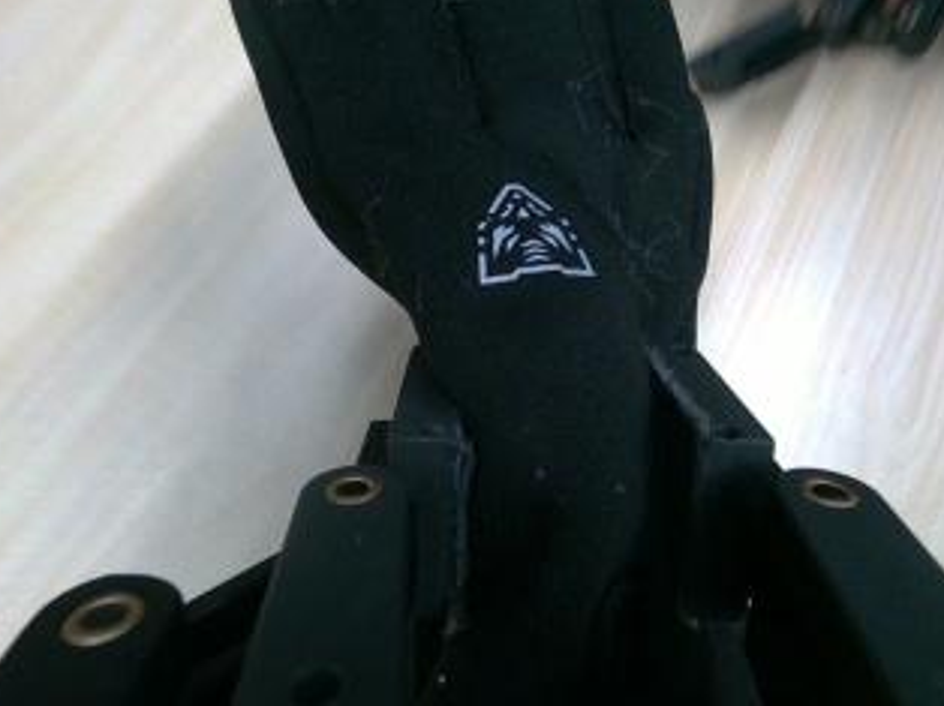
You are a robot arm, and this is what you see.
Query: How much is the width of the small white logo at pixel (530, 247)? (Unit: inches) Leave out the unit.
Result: 0.5
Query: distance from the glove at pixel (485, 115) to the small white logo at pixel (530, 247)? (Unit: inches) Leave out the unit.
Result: 0.9
